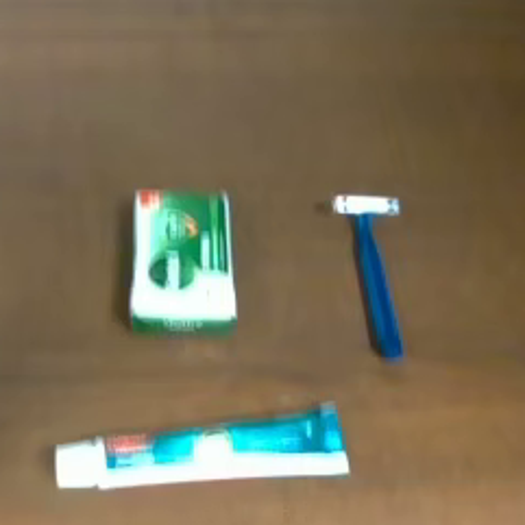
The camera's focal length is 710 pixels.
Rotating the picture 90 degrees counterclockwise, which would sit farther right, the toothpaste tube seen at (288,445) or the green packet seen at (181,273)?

the toothpaste tube

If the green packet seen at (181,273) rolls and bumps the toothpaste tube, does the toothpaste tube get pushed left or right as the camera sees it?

right

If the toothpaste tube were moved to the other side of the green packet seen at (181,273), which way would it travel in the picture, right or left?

left

